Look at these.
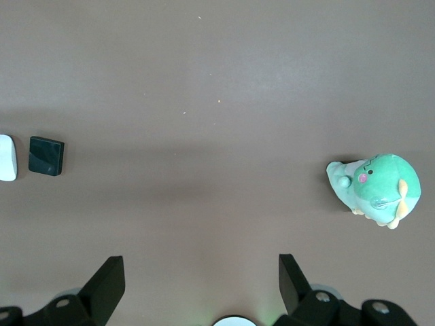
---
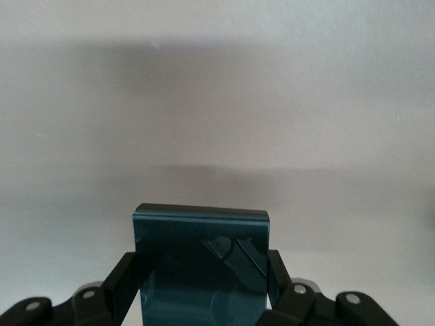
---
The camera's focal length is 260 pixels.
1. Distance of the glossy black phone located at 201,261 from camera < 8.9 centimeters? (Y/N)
N
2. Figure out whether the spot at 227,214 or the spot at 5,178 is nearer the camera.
the spot at 227,214
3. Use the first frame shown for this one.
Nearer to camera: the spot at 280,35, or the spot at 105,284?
the spot at 105,284
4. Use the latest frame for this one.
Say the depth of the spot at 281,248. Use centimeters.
25.0 centimeters
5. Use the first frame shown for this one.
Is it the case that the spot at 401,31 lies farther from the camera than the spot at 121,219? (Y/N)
N
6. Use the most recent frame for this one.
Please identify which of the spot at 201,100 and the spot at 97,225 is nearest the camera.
the spot at 201,100
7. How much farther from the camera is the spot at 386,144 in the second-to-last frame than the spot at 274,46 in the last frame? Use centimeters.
41.5 centimeters
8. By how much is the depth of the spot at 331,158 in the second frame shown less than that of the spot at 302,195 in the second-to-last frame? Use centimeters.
41.7 centimeters
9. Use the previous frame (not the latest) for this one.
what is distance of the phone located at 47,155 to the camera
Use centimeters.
61.3 centimeters
